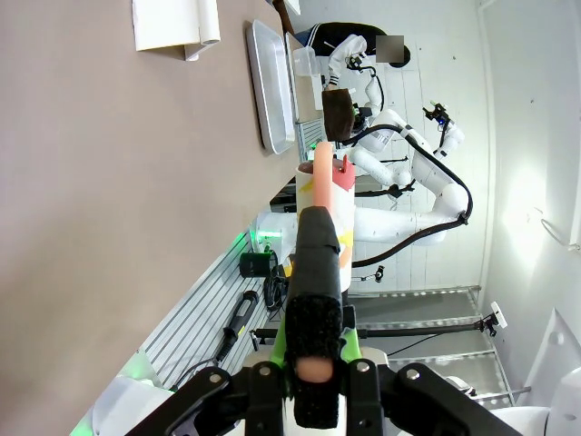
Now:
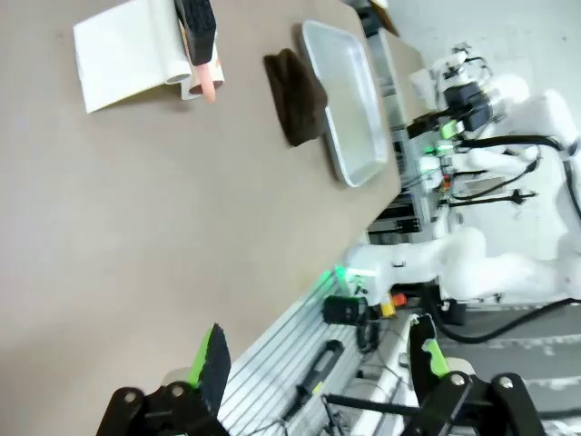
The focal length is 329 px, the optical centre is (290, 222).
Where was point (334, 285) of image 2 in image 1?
[247, 245]
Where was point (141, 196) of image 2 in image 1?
[160, 122]
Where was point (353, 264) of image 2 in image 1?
[262, 228]
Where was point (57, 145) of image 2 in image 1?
[117, 67]
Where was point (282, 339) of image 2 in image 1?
[212, 283]
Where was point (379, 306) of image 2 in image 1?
[282, 267]
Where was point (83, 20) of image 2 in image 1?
out of view
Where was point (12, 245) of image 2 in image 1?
[81, 132]
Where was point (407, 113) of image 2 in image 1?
[298, 114]
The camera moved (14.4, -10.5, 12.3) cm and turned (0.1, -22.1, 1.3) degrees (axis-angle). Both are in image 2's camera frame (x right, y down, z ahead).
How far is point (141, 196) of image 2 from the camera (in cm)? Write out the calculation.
Match in image 1: (160, 122)
Lens distortion: too large to triangulate
Depth by eye ~ 31.9 cm
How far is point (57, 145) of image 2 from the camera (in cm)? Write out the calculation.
Match in image 1: (117, 67)
Lens distortion: too large to triangulate
Depth by eye ~ 24.5 cm
